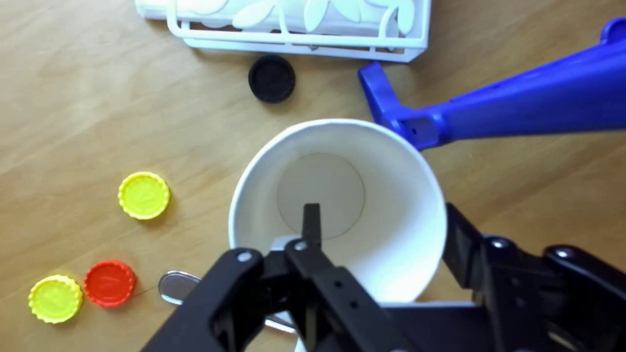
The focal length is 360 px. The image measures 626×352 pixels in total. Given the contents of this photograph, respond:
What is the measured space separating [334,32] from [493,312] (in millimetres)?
173

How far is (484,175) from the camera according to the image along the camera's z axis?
262 mm

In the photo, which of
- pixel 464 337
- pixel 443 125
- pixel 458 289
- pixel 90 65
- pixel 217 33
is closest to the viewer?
pixel 464 337

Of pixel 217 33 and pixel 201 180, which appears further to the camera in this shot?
pixel 201 180

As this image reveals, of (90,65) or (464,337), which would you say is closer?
(464,337)

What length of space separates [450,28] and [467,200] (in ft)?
0.405

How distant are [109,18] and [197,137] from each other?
3.77 inches

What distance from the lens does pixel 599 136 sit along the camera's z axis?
0.265 metres

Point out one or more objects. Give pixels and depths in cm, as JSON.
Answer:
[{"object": "white holder", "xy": [303, 41], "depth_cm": 20.5}]

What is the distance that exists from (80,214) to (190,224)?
0.074 metres

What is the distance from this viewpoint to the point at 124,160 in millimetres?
245

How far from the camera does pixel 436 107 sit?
16.6 centimetres

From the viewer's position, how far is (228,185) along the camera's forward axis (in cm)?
25.2

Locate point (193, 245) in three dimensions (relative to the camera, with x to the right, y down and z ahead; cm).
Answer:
(-8.6, 4.7, 25.2)

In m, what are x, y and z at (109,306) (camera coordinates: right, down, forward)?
(-0.140, 0.087, 0.244)

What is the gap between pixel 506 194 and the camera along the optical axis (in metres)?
0.264

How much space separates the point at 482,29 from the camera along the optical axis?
25.5cm

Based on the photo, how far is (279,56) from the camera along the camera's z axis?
0.771 ft
